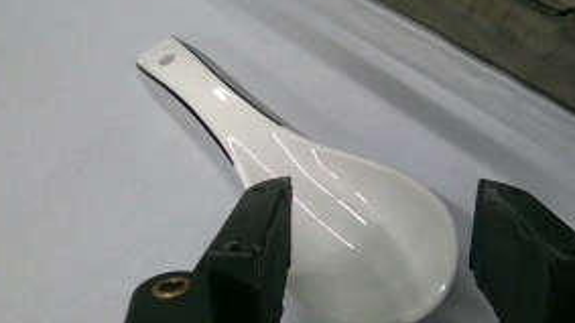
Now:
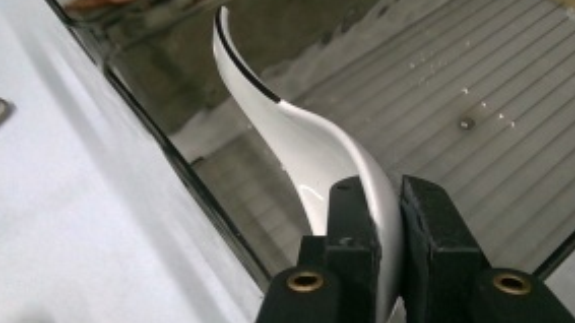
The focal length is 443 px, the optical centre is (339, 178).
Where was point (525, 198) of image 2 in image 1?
out of view
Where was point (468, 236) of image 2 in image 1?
on the gripper
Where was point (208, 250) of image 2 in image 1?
out of view
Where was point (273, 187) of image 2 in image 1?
out of view
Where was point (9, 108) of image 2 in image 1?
out of view
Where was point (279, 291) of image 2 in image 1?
on the gripper
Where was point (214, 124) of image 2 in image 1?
out of view
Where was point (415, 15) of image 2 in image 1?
out of view
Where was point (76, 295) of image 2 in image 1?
out of view
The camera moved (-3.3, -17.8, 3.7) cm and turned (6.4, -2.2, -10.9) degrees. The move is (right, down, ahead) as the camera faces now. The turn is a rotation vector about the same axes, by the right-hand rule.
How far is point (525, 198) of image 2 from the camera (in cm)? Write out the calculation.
Match in image 1: out of view, so can't triangulate
Estimated depth: about 20.3 cm
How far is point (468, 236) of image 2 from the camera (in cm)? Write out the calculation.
Match in image 1: it moves with the camera, so can't triangulate
Estimated depth: about 7.6 cm
